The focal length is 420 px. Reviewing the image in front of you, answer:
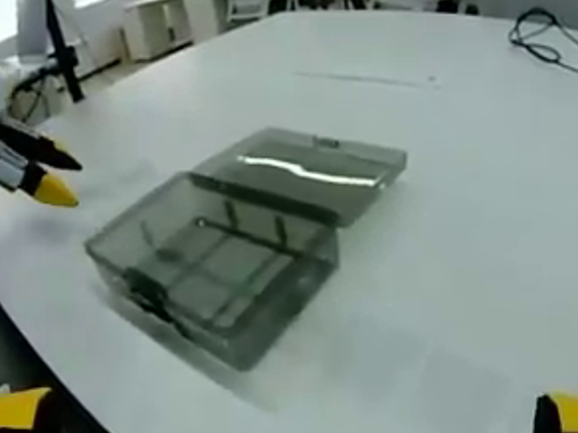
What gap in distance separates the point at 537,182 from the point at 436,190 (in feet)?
0.337

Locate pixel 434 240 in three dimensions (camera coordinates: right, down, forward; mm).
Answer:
(113, 19, 312)

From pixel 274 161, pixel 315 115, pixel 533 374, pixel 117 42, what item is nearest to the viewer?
pixel 533 374

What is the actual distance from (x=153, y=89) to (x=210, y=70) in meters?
0.128

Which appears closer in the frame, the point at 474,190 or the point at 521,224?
the point at 521,224

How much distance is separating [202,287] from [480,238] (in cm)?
21.8

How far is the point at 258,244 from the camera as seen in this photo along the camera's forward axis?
342mm

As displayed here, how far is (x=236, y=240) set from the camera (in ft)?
1.157

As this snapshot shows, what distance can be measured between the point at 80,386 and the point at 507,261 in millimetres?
318

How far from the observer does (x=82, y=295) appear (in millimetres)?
324

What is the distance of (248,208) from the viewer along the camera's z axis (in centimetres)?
33.8

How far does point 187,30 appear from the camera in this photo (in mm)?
4476

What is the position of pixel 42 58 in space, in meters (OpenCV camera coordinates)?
(-0.593, -0.378, 0.830)

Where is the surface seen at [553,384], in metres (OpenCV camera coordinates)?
(0.152, 0.098, 0.193)

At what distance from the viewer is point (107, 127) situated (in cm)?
65.7

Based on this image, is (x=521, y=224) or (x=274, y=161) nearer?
(x=521, y=224)

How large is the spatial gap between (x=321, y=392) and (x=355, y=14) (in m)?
1.165

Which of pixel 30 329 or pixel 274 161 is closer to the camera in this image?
pixel 30 329

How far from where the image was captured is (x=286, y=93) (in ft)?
2.061

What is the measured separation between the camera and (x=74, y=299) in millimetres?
322

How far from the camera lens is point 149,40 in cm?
440.7

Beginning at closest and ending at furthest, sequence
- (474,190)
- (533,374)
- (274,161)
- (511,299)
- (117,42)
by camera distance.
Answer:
1. (533,374)
2. (511,299)
3. (474,190)
4. (274,161)
5. (117,42)

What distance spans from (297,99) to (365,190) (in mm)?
307
